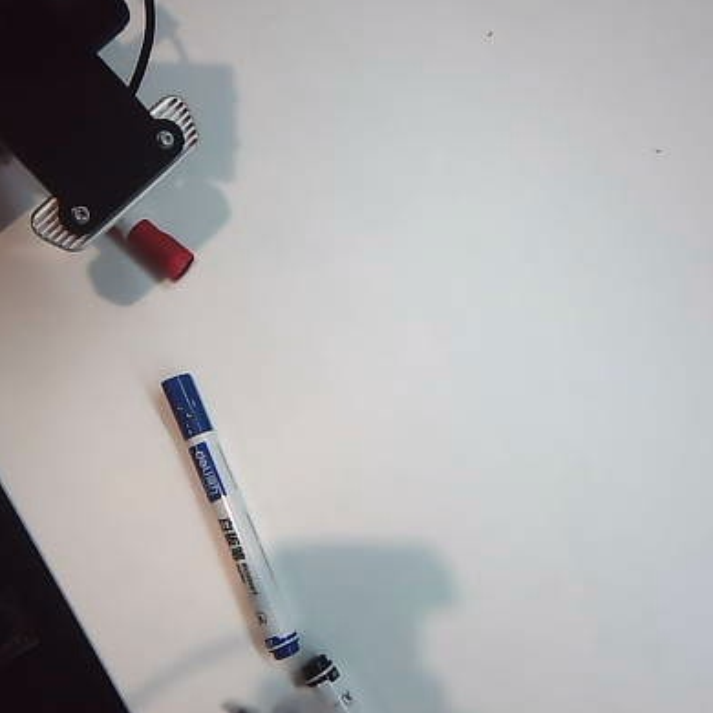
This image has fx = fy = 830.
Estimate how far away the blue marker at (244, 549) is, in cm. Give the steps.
Real size ~ 14.4 cm
Edge pixels: (173, 376), (289, 657)
Size in pixels = sqrt((289 - 173)**2 + (657 - 376)**2) = 304 px
Distance from the camera = focal length * real size / size in pixels = 830 * 14.4 / 304 = 39.3 cm
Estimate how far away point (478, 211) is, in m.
0.46
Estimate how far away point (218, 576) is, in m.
0.40
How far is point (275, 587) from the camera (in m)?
0.40
